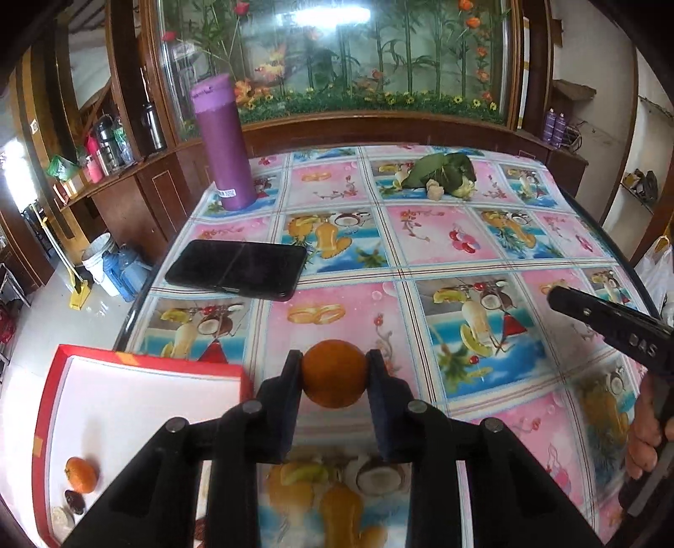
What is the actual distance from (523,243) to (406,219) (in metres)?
0.181

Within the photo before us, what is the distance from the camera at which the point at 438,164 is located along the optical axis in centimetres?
37.0

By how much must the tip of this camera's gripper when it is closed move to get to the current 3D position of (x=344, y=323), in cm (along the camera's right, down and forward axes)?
(1.1, -0.5, 10.1)

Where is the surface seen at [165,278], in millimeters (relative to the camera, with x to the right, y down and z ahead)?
(-205, -15, 270)

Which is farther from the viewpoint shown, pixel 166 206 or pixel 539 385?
pixel 166 206

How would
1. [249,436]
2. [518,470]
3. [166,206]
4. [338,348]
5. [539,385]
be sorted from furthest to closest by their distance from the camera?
[166,206], [539,385], [338,348], [249,436], [518,470]

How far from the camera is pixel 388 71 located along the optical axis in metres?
0.878

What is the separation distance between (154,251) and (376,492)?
1.641m

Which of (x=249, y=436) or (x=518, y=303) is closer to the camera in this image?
(x=249, y=436)

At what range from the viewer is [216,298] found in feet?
0.865

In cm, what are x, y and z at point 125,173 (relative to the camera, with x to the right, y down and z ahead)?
(-107.3, -60.6, 90.7)

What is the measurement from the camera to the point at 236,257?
28.4 centimetres

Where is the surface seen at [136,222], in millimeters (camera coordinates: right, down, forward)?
(-1108, -384, 1113)

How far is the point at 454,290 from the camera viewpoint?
24.8 centimetres

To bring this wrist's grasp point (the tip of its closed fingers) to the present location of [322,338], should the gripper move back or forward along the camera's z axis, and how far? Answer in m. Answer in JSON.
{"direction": "forward", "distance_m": 0.092}

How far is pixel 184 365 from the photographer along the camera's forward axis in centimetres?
17.7

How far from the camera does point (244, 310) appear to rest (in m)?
0.250

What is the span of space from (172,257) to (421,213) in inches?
13.97

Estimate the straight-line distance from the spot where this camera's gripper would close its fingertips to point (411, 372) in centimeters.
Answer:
9.7

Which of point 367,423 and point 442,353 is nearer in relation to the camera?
point 367,423

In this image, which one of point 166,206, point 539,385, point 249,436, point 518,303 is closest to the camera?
point 249,436

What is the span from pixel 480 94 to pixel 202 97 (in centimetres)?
137.4

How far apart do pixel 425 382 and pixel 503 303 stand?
0.129 meters

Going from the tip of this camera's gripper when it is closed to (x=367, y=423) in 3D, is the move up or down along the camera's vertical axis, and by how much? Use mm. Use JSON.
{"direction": "down", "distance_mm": 63}

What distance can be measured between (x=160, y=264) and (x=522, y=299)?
45.4 centimetres

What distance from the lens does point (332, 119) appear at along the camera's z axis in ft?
3.200

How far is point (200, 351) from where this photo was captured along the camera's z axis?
220mm
